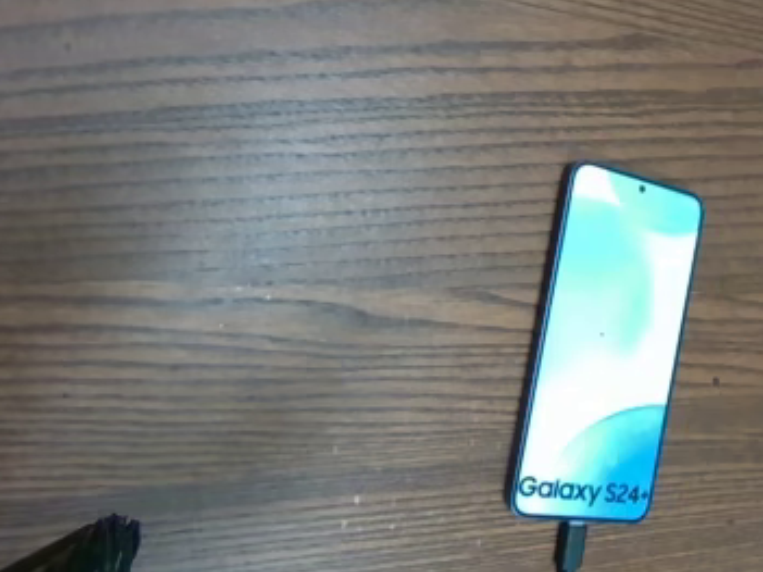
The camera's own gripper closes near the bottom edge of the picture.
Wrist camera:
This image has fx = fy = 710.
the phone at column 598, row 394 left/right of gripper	right
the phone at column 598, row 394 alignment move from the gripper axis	right 5.3 cm, then down 9.9 cm
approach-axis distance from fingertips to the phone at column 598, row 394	20.0 cm
